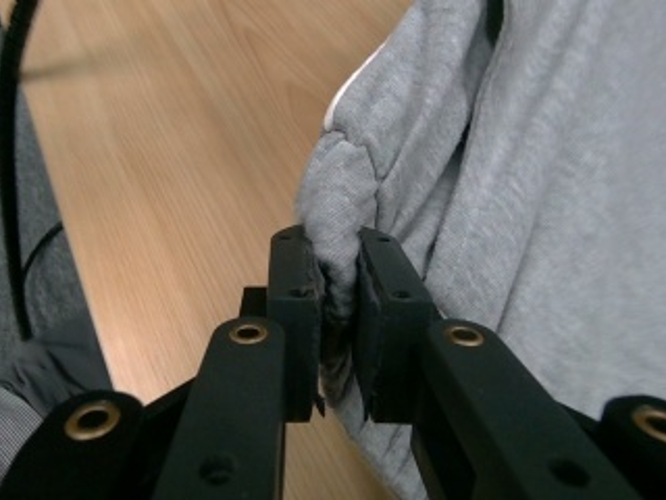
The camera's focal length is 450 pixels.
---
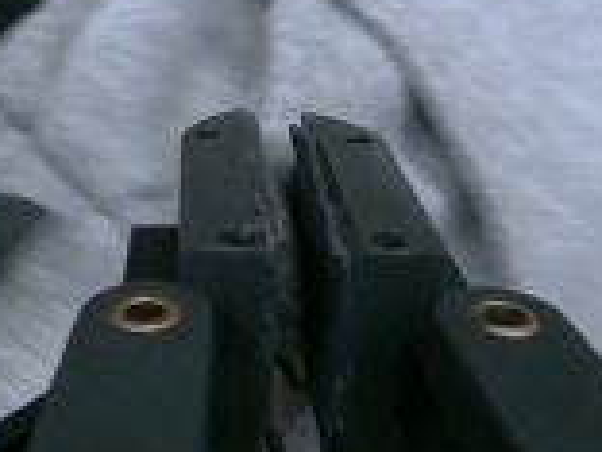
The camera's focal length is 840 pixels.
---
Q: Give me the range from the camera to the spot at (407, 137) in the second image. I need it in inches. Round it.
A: Maybe 5 inches.
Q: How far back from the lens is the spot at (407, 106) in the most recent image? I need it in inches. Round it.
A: About 5 inches from the camera.
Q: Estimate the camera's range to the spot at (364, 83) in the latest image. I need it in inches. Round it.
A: It's roughly 5 inches from the lens.
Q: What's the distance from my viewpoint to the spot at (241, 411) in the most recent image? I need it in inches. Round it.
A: Maybe 3 inches.
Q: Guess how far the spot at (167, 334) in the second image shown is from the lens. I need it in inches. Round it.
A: About 3 inches.
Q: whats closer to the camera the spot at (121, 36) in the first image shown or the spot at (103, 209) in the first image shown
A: That would be the spot at (103, 209) in the first image shown.
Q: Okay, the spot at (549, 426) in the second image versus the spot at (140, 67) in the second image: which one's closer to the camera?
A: Looks like the spot at (549, 426) in the second image.
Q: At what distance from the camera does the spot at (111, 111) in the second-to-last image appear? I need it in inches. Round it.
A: It's about 9 inches away.
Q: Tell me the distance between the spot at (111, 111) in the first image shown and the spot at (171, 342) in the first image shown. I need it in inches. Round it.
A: Looks like 6 inches.
